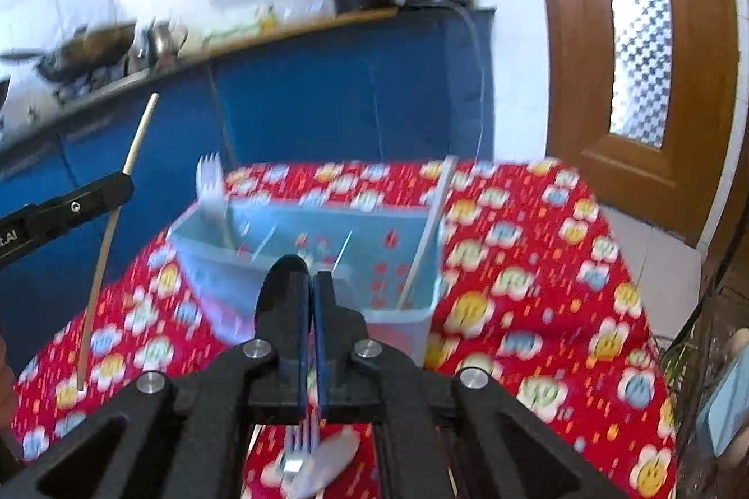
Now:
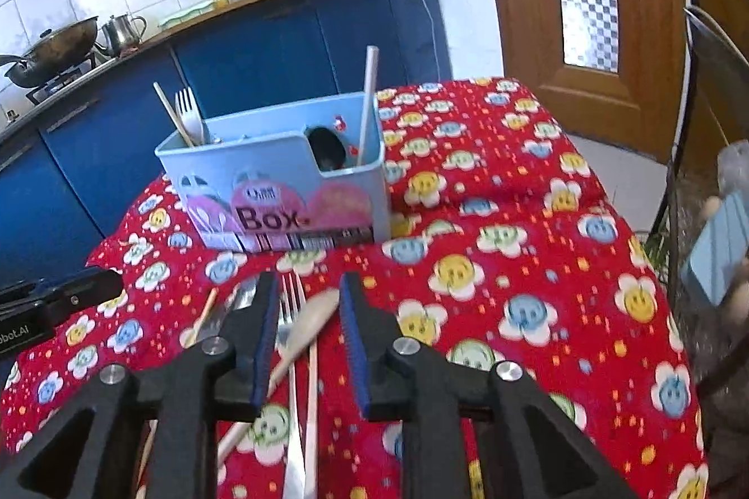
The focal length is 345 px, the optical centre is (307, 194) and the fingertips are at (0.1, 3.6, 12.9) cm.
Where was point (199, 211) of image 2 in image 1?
[213, 307]
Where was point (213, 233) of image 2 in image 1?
[226, 331]
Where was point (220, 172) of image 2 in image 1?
[241, 281]
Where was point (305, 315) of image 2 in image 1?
[315, 462]
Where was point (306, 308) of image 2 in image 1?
[317, 452]
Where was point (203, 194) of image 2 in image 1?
[219, 295]
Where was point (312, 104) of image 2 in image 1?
[362, 216]
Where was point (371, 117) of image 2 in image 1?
[431, 243]
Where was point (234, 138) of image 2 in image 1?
[262, 231]
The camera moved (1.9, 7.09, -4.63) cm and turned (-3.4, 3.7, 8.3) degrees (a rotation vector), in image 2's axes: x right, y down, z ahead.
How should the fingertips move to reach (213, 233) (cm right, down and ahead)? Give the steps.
Match in image 1: (226, 331)
Lens distortion: too large to triangulate
Depth by eye ≈ 31.7 cm
Right of the camera ≈ -8.8 cm
Down from the camera ≈ 3.7 cm
Offset = (right, down, depth) - fingertips = (-8.8, 3.7, 31.7) - (0.1, 3.6, 12.9) = (-8.9, 0.1, 18.8) cm
Between the fingers? no
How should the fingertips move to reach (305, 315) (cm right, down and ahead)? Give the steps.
Match in image 1: (315, 462)
Lens distortion: too large to triangulate
Depth by eye ≈ 22.5 cm
Right of the camera ≈ -0.1 cm
Down from the camera ≈ 8.2 cm
Offset = (right, down, depth) - fingertips = (-0.1, 8.2, 22.5) - (0.1, 3.6, 12.9) = (-0.2, 4.6, 9.6) cm
Between the fingers? no
